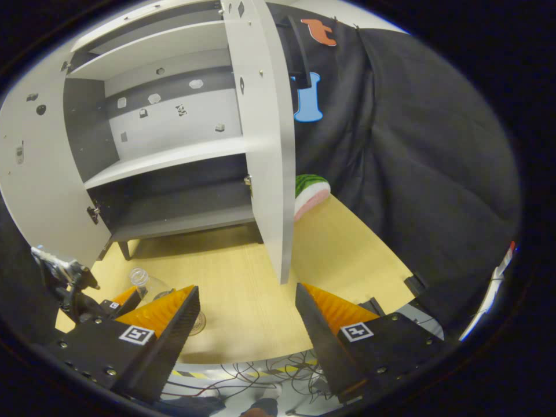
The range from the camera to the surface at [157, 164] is 35.6 centimeters.
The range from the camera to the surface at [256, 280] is 47.9 centimeters.
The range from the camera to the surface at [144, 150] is 53.5 centimeters.
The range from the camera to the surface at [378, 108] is 73.9 centimeters.
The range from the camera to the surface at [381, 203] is 98.8 centimeters.
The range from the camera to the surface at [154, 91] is 42.9 centimeters.
